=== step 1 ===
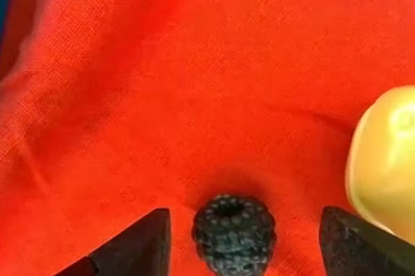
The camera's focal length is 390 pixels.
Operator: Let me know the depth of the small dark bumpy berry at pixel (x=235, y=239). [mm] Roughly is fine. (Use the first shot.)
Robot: 112 millimetres from the camera.
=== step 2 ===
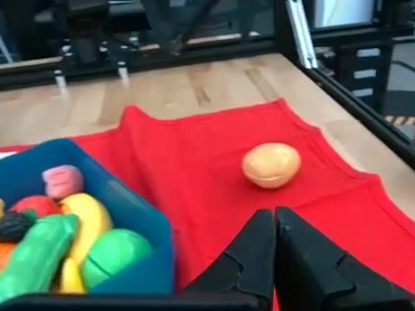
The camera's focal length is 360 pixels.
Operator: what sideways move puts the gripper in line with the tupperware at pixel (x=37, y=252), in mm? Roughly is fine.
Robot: From here, 140 millimetres to the left.
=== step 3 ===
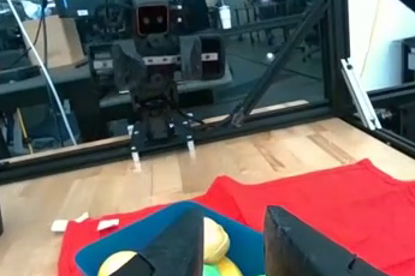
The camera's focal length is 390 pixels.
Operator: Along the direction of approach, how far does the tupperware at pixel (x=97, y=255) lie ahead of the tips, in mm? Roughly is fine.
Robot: About 206 millimetres along the axis.
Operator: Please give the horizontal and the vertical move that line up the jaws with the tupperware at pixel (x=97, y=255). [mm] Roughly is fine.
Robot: Approximately 104 millimetres to the left and 150 millimetres down.
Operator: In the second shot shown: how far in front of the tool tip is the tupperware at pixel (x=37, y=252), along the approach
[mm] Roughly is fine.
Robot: About 99 millimetres along the axis.
